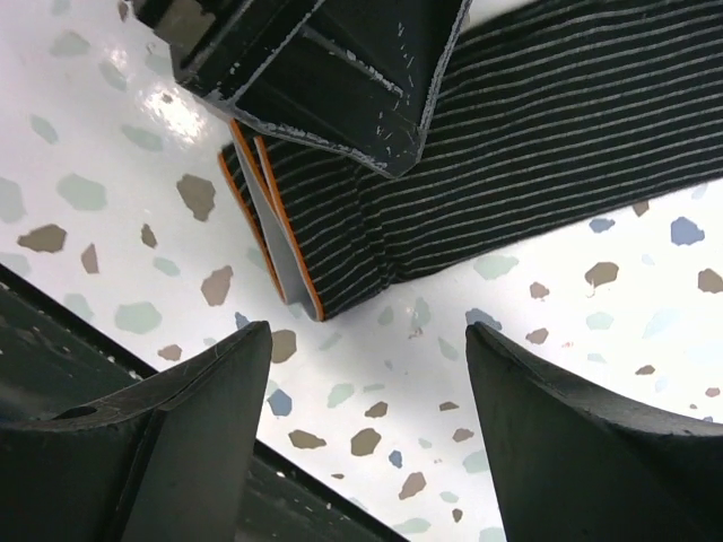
Name the horizontal direction in the image that the striped cloth at <578, 112> should be moved to align with the gripper.
Answer: Left.
From the camera's view, to reach the orange-edged hem at <267, 160>, which way must the striped cloth at <578, 112> travel horizontally?
Answer: Left.
Does a forward move of 1.1 inches take the gripper's fingertips past the orange-edged hem at <267, 160>?
Answer: No.
